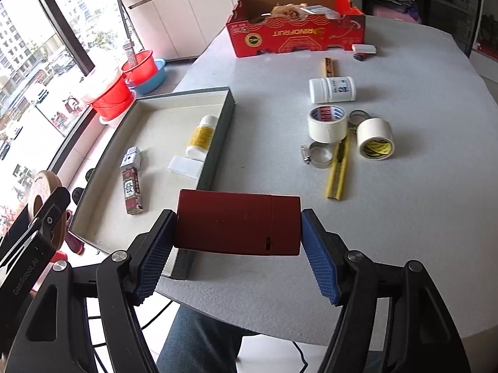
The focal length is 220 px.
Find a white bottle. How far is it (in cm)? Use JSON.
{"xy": [196, 150], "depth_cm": 27.5}
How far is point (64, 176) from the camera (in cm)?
116.6
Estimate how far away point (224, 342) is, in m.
0.252
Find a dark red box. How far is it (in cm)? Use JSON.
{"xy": [250, 224], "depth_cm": 10.5}
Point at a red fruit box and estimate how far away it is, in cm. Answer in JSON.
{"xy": [254, 35], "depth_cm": 40.3}
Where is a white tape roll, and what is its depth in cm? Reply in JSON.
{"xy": [325, 133], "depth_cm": 25.1}
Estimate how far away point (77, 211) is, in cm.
26.9
